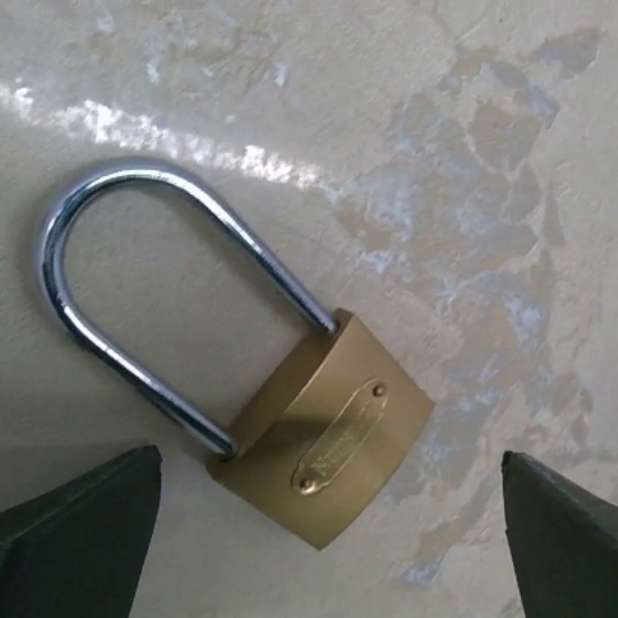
Prompt: What is the current distance between the fingertips and the steel shackle near (123, 173)? Reply in plain English.
Response: Roughly 0.082 meters.

Prompt: What's the range from the camera to the padlock near (322, 436)? Reply in plain English.
Response: 0.159 meters or so.

Prompt: How far do I need to slide sideways to line up with the padlock near (322, 436)? Reply in plain English.
Response: It's 0.002 meters left.

